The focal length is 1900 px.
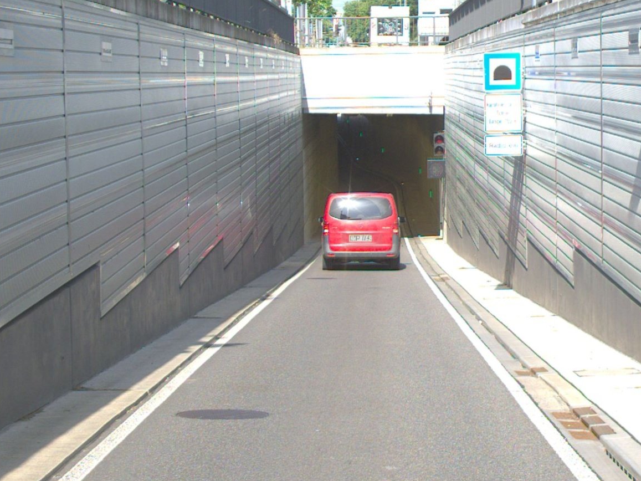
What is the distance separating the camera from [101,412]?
13867mm

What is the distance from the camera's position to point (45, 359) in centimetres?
1352

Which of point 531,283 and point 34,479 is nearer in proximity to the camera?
point 34,479

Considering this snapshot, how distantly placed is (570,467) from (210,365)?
7.46 metres

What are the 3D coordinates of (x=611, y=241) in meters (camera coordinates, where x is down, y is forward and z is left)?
(0.01, 20.71, -3.19)

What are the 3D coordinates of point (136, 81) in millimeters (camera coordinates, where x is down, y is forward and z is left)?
(-1513, 18280, 1771)

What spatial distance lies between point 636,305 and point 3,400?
8517mm

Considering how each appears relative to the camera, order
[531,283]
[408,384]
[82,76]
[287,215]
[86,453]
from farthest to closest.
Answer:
1. [287,215]
2. [531,283]
3. [408,384]
4. [82,76]
5. [86,453]

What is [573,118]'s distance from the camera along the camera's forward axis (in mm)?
24833

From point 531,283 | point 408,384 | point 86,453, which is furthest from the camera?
point 531,283

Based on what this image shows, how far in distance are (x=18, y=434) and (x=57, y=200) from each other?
2103 mm

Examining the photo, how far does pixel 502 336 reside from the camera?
21.9 m

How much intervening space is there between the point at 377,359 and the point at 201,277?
5.79m

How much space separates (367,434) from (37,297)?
2470mm

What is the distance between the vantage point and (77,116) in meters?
14.9

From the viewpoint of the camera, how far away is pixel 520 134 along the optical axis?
29.6 m

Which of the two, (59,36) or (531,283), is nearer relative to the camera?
(59,36)

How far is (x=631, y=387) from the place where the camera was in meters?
15.3

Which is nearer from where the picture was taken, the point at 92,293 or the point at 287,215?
the point at 92,293

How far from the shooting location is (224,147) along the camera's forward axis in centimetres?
2788

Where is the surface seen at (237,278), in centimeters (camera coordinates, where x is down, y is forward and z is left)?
(60, 3023, 132)

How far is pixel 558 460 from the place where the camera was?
11452 millimetres

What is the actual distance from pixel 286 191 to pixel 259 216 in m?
9.18
